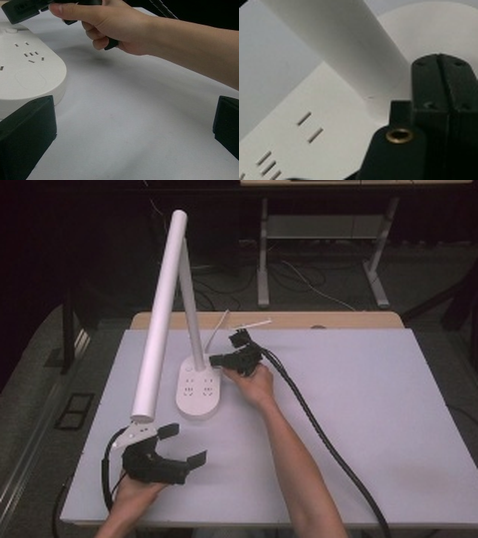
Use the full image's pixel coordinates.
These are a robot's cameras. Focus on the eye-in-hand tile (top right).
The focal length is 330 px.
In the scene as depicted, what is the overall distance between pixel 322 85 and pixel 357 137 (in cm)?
3.9

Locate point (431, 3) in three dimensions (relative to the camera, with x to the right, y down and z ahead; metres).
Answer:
(0.035, -0.041, 0.155)

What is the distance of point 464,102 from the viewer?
0.244 feet

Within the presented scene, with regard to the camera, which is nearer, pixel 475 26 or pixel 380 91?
pixel 380 91

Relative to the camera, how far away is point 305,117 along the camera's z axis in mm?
160

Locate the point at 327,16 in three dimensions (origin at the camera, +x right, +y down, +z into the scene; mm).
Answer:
(-9, -20, 93)

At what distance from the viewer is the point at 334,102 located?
6.10 inches

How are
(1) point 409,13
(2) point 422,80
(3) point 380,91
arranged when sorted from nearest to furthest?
(2) point 422,80 → (3) point 380,91 → (1) point 409,13

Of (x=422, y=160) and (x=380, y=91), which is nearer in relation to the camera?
(x=422, y=160)

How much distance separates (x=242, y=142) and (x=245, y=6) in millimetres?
193

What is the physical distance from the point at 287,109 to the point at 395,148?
113 mm

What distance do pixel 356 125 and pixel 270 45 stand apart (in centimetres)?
15.2

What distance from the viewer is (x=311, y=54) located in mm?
236

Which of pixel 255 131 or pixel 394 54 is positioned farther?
pixel 255 131

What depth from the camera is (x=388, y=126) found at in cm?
7.2

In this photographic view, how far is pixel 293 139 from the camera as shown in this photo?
0.16 meters

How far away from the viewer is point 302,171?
5.70 inches

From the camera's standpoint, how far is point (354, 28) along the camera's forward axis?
0.10 m

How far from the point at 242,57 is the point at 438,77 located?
0.23 metres

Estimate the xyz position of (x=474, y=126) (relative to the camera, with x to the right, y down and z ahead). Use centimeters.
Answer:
(2.5, 0.8, 7.2)

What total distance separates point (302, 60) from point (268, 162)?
9.5 centimetres

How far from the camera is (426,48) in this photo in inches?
5.60

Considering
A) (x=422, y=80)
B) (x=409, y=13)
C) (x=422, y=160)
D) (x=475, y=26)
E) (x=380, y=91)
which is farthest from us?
(x=409, y=13)
